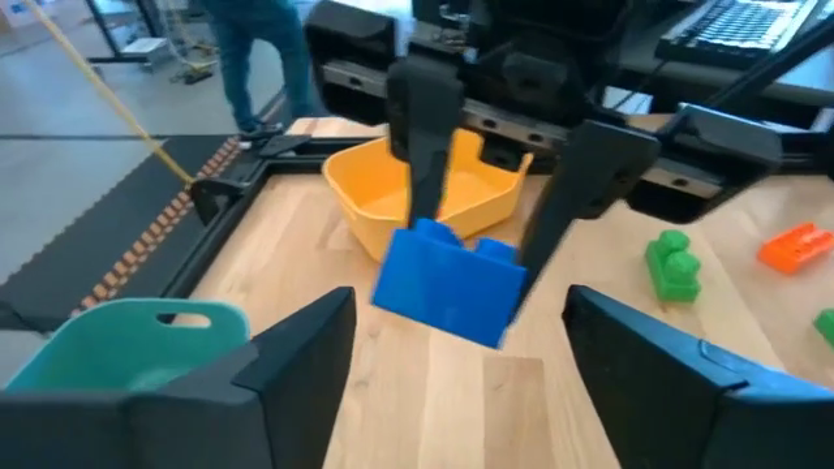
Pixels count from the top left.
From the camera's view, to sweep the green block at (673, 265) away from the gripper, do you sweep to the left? no
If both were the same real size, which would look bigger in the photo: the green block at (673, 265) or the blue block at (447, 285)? the blue block
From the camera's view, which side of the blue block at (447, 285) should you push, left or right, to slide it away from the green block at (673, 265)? right
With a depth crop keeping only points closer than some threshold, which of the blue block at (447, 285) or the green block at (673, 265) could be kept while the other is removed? the blue block
